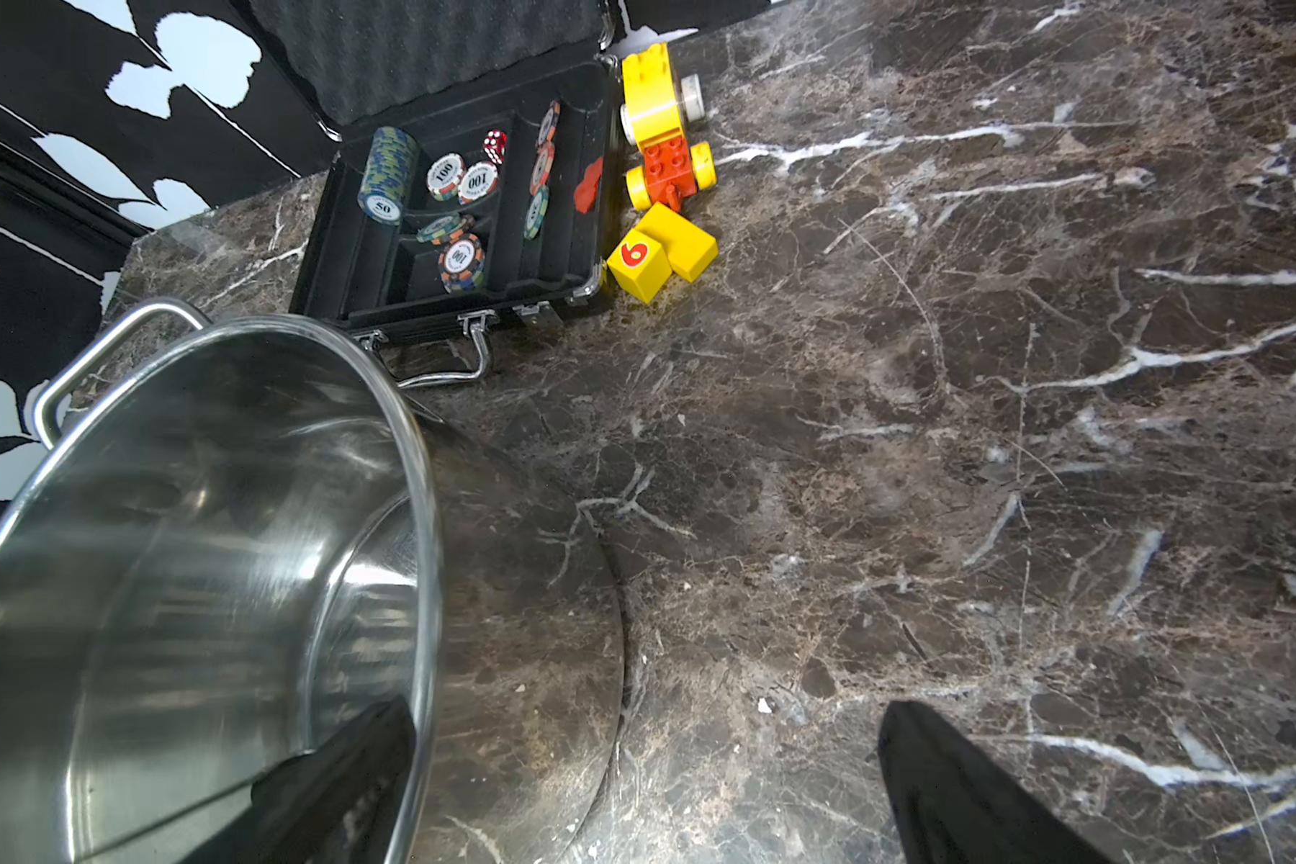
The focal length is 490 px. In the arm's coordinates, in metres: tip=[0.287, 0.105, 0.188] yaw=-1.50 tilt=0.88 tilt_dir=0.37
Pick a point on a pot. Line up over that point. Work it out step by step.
Pot: pixel (265, 553)
Going straight down, the gripper lands at: (759, 673)
Gap right in the picture ≈ -0.282 m
Gap up in the picture ≈ 0.059 m
Picture right, in the arm's axes = (cos(yaw), sin(yaw)) = (cos(-1.50), sin(-1.50)) = (0.071, -0.997)
Picture up, in the arm's axes = (-sin(yaw), cos(yaw)) = (0.997, 0.071)
Move = gap right × picture right + gap up × picture up = -0.282 × (0.071, -0.997) + 0.059 × (0.997, 0.071) = (0.039, 0.285) m
New position = tip + move = (0.287, 0.105) + (0.039, 0.285) = (0.326, 0.390) m
Distance to move = √(0.039² + 0.285²) = 0.288 m
Lined up already (within 0.02 m)? 0.288 ≥ 0.02, so no
